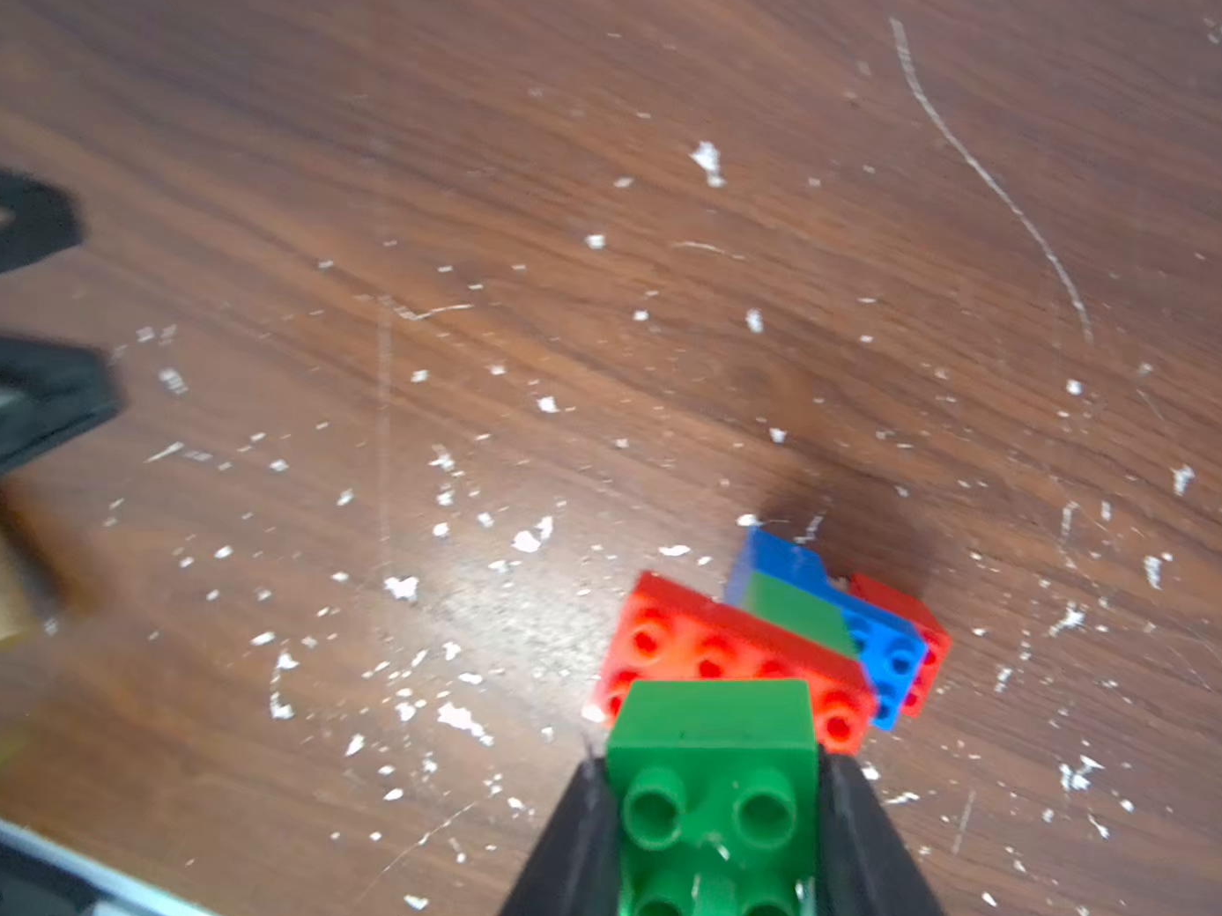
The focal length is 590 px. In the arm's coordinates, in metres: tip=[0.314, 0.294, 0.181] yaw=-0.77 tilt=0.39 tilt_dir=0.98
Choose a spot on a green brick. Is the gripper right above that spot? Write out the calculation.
Green brick: at (713, 805)
Going straight down, the gripper lands at: (703, 798)
Error right in the image: about 0.002 m
Error up in the image: about 0.006 m
Image right, in the arm's axes = (cos(yaw), sin(yaw)) = (cos(-0.77), sin(-0.77)) = (0.718, -0.696)
Image up, in the arm's axes = (-sin(yaw), cos(yaw)) = (0.696, 0.718)
Move = error right * image right + error up * image up = 0.002 * (0.718, -0.696) + 0.006 * (0.696, 0.718) = (0.006, 0.003) m
Target = tip + move = (0.314, 0.294) + (0.006, 0.003) = (0.320, 0.297) m
Length of the move = sqrt(0.006^2 + 0.003^2) = 0.007 m
Lined up (within 0.02 m)? 0.007 < 0.02, so yes
